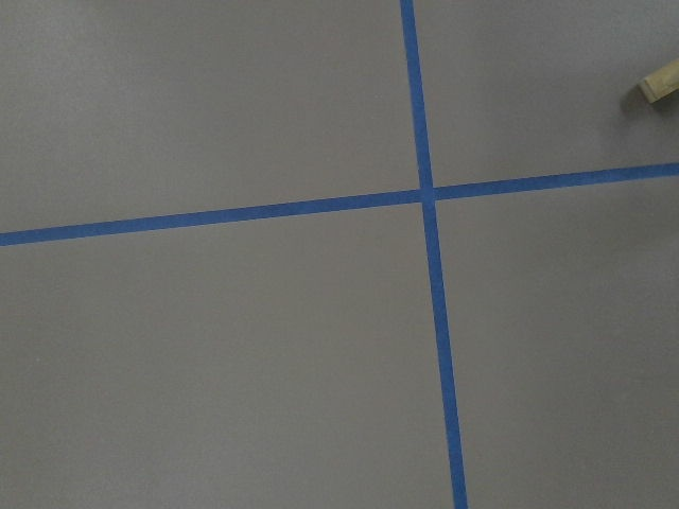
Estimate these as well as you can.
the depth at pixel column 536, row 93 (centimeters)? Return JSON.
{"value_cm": 37.5}
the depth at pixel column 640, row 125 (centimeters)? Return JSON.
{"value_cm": 37.2}
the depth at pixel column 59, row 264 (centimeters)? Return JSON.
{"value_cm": 38.0}
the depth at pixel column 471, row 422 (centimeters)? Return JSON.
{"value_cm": 36.7}
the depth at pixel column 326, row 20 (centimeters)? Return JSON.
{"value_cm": 38.1}
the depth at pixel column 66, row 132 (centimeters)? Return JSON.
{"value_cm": 38.4}
